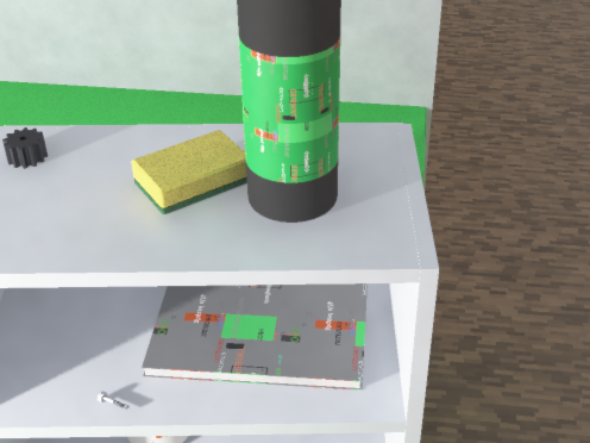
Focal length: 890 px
Query: Can you tell how far the book at (262, 335) is from the camera (mm)? Just the number.
Result: 858
Query: closer one? the spot at (557, 392) / the sponge at (190, 172)
Result: sponge at (190, 172)
Query: As seen in the photo, which lies farther from the camera: the gear at (25, 148) or the spot at (205, 54)?
Result: spot at (205, 54)
Query: What is the Euclidean distance between the spot at (587, 195) and the sponge at (190, 172) (mm)? Just the number.
Result: 1891
Query: In this picture, how far from the camera is the spot at (259, 430) (mm)? Just the number.
Result: 796
